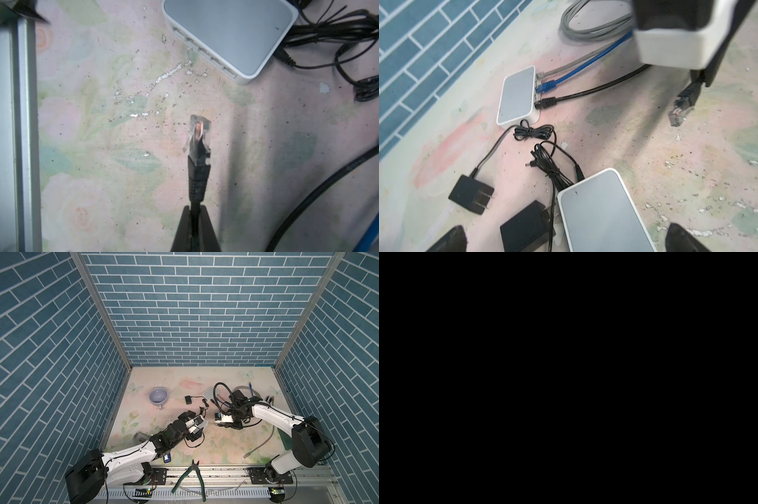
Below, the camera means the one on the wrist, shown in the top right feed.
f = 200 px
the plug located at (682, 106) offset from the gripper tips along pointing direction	0.086 m
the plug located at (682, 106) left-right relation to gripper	Right
